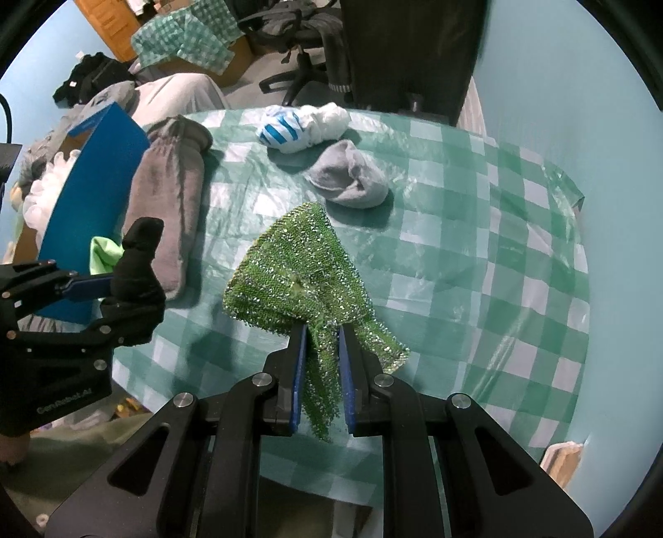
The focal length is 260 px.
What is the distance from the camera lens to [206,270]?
9.06 inches

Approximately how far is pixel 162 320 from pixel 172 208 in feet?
0.458

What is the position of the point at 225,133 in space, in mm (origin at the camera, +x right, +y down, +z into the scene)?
(-122, -174, 280)

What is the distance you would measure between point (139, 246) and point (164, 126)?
17.9 cm

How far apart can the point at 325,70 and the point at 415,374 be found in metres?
1.580

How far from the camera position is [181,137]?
0.743 ft

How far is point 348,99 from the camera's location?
3.769 feet

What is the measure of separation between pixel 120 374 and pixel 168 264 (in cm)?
16.1

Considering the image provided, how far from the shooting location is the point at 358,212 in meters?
0.220

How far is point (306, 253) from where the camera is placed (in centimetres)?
11.9

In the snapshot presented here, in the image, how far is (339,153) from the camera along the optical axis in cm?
19.1

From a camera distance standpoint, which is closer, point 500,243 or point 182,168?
point 500,243

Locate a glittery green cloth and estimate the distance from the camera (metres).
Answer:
(298, 272), 0.116 metres

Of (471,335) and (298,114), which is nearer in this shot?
(471,335)

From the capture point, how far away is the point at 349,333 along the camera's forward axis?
0.102 meters

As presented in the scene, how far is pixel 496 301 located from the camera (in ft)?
0.584

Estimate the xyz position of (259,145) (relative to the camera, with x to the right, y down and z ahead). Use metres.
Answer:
(-0.070, -0.140, 0.262)

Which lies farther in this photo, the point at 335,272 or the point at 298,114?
the point at 298,114
